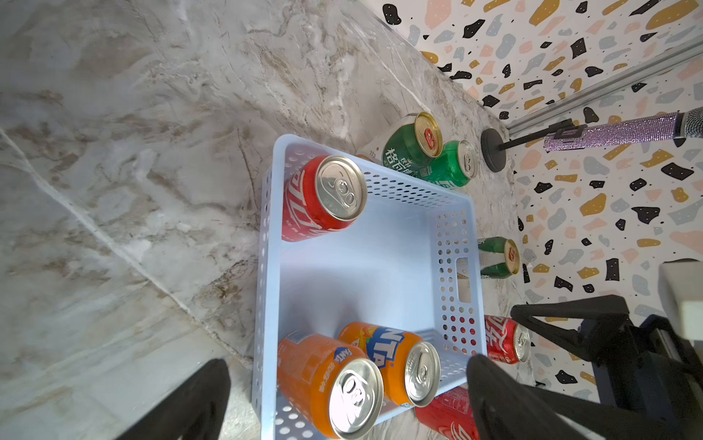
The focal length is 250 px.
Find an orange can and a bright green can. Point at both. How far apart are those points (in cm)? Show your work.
Orange can: at (330, 382), depth ≈ 18.5 cm
Bright green can: at (450, 171), depth ≈ 34.5 cm
Offset across the image ≈ 24.1 cm
Depth offset = 34.5 - 18.5 = 16.0 cm
Straight-line distance = √(offset across the image² + depth offset²) = √(24.1² + 16.0²) = 28.9 cm
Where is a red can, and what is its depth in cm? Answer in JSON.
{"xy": [326, 190], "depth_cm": 20.2}
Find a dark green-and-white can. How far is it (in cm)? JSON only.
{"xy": [499, 255], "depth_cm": 38.4}
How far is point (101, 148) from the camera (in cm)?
21.0
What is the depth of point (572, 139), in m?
0.52
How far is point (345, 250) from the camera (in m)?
0.34
